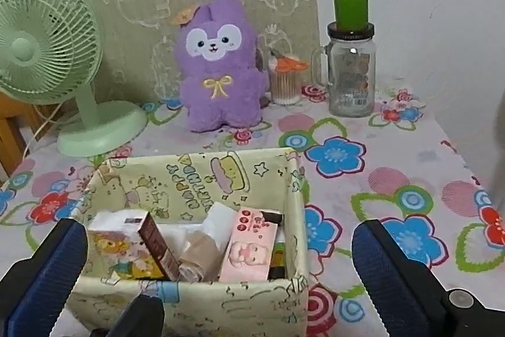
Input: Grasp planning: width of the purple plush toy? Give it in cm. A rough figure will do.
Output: My estimate is 13 centimetres.
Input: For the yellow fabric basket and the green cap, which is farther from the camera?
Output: The green cap, I'd say.
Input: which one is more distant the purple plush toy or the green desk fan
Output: The purple plush toy is further.
